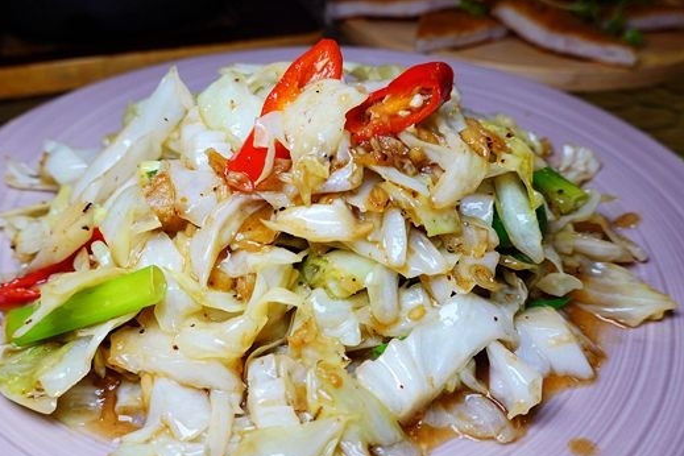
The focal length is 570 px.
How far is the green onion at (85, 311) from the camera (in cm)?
16.1
